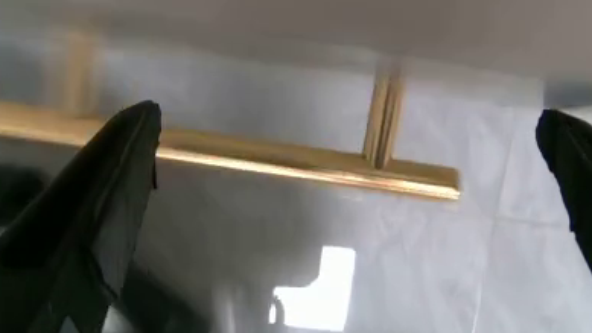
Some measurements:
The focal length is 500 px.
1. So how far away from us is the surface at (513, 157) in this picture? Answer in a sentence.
Seen from the camera, the surface at (513, 157) lies at a depth of 596mm.
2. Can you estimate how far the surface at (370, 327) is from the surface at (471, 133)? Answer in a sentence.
The direct distance between the surface at (471, 133) and the surface at (370, 327) works out to 268mm.
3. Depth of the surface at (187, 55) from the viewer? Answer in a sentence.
The z-distance from the camera to the surface at (187, 55) is 573mm.
